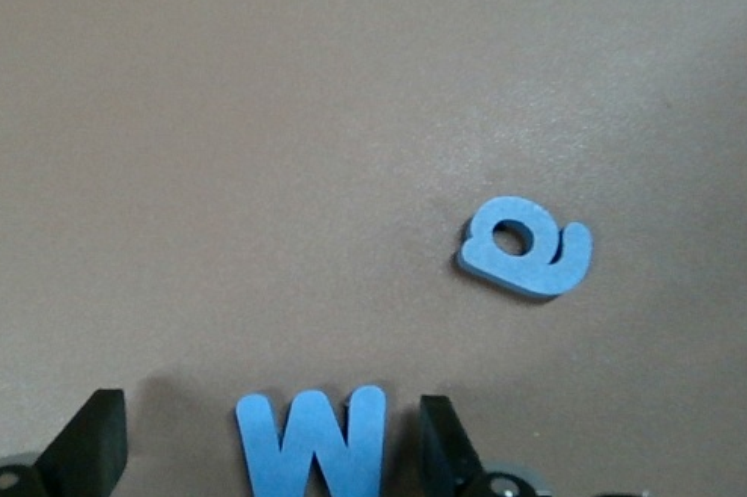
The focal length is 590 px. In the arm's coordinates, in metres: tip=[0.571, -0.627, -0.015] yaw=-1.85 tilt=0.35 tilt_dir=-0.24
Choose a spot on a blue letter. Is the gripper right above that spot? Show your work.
Blue letter: pixel (278, 467)
Where the gripper would land: (271, 430)
Error right in the image ≈ 0.003 m
Error up in the image ≈ -0.007 m
Image right, in the arm's axes = (cos(yaw), sin(yaw)) = (cos(-1.85), sin(-1.85)) = (-0.276, -0.961)
Image up, in the arm's axes = (-sin(yaw), cos(yaw)) = (0.961, -0.276)
Move = error right * image right + error up * image up = 0.003 * (-0.276, -0.961) + (-0.007) * (0.961, -0.276) = (-0.008, -0.001) m
Target = tip + move = (0.571, -0.627) + (-0.008, -0.001) = (0.563, -0.628) m
Length of the move = sqrt((-0.008)^2 + (-0.001)^2) = 0.008 m
Lined up (within 0.02 m)? 0.008 < 0.02, so yes
